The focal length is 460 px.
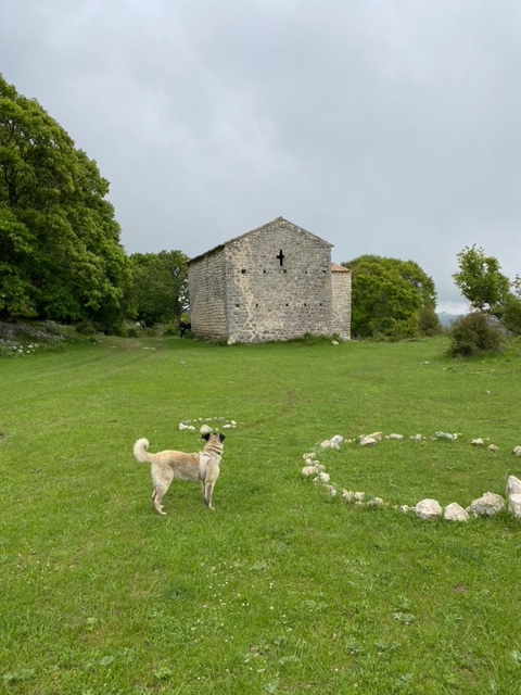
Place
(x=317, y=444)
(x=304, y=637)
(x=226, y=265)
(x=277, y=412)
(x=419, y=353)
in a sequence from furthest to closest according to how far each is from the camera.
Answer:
(x=226, y=265) > (x=419, y=353) > (x=277, y=412) > (x=317, y=444) > (x=304, y=637)

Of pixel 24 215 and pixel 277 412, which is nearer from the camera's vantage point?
pixel 277 412

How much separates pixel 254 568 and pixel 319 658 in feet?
4.63

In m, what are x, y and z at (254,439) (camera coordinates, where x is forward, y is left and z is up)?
(10.38, 0.14, -2.08)

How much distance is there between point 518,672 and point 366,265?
69.5m

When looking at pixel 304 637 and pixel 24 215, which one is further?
pixel 24 215

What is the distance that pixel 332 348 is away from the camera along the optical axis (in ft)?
103

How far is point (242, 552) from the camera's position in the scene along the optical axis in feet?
18.0

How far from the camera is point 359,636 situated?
4.11m

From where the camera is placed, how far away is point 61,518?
20.9 feet

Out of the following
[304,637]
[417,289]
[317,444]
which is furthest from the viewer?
[417,289]

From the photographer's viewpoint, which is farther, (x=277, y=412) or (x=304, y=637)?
(x=277, y=412)

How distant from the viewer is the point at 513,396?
14602 millimetres

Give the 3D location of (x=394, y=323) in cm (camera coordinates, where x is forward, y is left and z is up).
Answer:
(6300, -1848, 337)

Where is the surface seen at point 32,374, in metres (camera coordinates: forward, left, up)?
(20.22, 10.11, -1.18)

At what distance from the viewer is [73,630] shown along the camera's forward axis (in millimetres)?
4207

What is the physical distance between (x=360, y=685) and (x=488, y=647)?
1.25 metres

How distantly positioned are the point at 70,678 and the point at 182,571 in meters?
1.57

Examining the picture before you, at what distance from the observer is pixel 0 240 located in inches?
1071

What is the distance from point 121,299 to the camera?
135ft

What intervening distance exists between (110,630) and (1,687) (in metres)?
0.90

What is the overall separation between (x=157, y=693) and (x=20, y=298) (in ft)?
87.8

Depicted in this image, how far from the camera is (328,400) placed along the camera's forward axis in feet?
48.4
